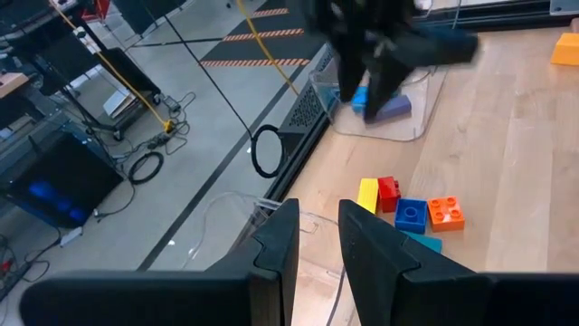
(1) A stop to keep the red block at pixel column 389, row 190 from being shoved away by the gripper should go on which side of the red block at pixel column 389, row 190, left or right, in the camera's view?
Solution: right
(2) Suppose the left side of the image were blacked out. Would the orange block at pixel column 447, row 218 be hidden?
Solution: no
